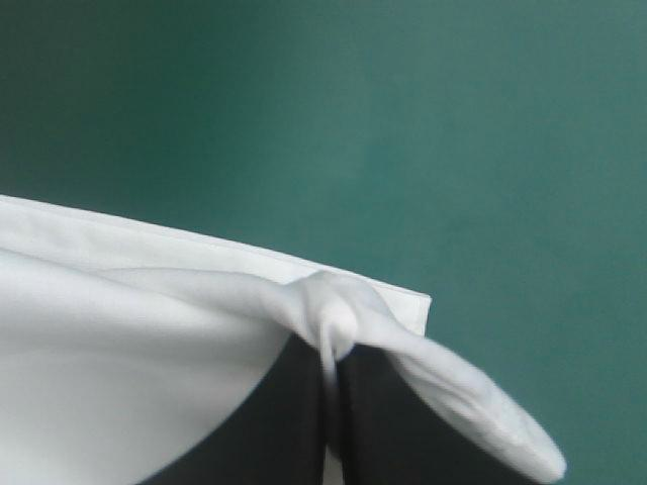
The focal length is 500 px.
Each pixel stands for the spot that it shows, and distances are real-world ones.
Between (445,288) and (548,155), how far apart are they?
82 millimetres

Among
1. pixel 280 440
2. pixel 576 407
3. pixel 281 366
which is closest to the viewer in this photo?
pixel 280 440

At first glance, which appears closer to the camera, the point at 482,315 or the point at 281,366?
the point at 281,366

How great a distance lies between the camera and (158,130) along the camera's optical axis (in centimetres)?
24.7

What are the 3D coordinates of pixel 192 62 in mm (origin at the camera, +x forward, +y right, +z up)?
(251, -65, 79)

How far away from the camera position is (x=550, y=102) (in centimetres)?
24.6

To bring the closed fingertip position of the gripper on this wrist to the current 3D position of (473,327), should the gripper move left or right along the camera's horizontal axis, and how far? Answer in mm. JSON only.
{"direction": "right", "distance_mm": 67}

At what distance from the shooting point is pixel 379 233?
235mm

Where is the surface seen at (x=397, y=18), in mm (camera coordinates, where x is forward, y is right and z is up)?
(254, 38, 101)

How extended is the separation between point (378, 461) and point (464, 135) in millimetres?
203

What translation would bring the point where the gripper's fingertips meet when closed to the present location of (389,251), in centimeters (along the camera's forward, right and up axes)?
(11.1, 3.0, 1.7)

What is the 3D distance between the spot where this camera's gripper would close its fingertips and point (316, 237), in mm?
115

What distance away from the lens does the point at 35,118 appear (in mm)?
248

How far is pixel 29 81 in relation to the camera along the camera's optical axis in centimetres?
25.2

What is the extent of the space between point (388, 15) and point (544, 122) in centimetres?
9.4

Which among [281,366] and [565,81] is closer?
[281,366]

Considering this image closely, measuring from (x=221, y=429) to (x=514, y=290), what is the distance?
189 millimetres

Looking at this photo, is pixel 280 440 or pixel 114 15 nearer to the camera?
pixel 280 440

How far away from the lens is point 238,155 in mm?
244

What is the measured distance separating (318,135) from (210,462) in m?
0.195

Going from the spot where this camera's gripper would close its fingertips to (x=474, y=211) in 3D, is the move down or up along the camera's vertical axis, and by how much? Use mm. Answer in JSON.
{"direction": "up", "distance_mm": 36}

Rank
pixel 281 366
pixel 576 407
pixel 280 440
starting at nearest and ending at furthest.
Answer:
1. pixel 280 440
2. pixel 281 366
3. pixel 576 407

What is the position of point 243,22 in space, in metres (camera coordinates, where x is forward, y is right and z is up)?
(0.255, -0.040, 0.099)

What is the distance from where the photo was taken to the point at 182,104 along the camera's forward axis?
249 millimetres

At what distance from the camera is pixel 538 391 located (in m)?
0.223

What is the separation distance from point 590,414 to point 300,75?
0.675ft

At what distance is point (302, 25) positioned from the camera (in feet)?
0.834
